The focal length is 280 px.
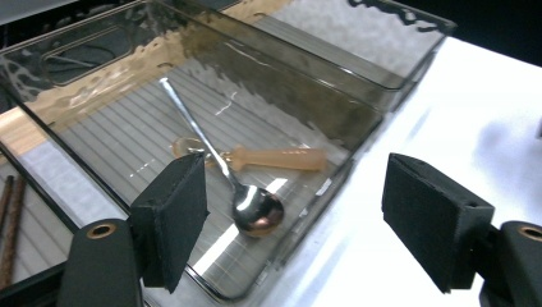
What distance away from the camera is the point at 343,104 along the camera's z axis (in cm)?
20.7

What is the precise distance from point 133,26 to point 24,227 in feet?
0.666

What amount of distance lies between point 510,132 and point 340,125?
0.204 metres

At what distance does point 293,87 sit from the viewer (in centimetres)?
22.9

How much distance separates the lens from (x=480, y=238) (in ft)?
0.218

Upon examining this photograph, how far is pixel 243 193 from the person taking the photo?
20.9 centimetres

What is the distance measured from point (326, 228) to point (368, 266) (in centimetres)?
3.9

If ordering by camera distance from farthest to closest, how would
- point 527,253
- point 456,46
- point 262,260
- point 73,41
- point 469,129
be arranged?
point 456,46 > point 469,129 > point 73,41 > point 262,260 > point 527,253

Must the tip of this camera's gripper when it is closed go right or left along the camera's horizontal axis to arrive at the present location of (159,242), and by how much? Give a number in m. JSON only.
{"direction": "left", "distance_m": 0.037}

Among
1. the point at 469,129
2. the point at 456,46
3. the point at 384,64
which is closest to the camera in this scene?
the point at 469,129

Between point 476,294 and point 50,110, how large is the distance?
0.377 m

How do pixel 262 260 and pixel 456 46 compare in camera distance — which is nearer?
pixel 262 260

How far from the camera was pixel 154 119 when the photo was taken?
0.275 m

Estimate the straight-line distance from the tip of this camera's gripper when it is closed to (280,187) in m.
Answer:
0.122

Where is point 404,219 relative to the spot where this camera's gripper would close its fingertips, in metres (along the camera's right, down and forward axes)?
(0.033, 0.013, -0.026)

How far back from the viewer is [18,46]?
0.715ft

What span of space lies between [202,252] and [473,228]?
17.3 cm

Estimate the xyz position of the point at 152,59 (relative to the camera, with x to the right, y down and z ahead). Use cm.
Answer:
(-13.3, -10.6, 31.0)

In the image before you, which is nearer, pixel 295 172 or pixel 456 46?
pixel 295 172

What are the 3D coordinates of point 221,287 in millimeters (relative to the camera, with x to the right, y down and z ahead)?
(-33, 89, 185)

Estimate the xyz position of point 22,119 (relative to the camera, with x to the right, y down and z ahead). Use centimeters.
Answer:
(-21.5, -2.9, 23.8)

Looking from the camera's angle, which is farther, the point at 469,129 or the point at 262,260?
the point at 469,129

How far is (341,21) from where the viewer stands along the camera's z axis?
35.0 centimetres

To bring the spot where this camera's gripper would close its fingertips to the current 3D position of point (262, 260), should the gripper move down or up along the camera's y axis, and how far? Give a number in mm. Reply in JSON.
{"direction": "down", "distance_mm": 68}

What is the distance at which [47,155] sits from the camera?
241mm

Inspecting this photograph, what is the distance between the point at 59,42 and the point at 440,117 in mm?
375

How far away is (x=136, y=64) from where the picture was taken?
0.299 meters
